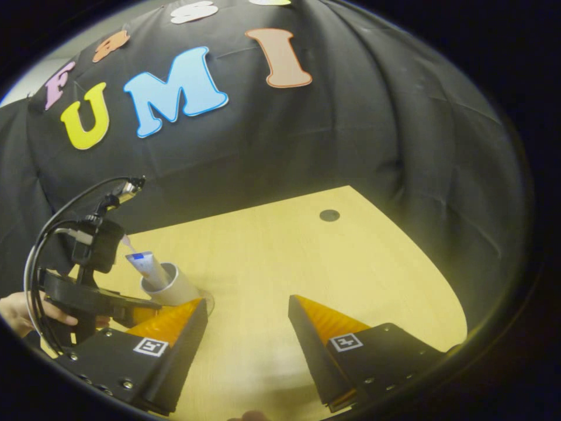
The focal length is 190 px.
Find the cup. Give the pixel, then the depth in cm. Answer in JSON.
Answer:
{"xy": [180, 286], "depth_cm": 24.3}

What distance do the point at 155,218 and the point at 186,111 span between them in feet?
1.58

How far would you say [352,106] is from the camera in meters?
0.49

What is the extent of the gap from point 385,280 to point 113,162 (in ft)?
3.07

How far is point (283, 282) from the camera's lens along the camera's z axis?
0.32 m

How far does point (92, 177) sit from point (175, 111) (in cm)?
51.7

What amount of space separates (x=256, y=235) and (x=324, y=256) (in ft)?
0.60

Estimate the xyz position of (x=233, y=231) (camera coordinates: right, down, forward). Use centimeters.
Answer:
(-12.5, 6.5, 49.0)

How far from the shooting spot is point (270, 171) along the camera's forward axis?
0.59 metres

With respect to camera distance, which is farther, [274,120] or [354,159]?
[354,159]

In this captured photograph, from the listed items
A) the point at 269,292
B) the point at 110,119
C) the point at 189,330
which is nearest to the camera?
the point at 189,330

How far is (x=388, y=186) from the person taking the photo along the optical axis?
629 millimetres

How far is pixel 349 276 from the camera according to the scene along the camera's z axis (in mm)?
306

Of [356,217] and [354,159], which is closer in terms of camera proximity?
[356,217]

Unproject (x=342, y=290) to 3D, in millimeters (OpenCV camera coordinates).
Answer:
(111, 151, 281)

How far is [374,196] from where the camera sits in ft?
2.17

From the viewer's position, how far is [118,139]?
1.502ft

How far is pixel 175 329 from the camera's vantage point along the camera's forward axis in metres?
0.08
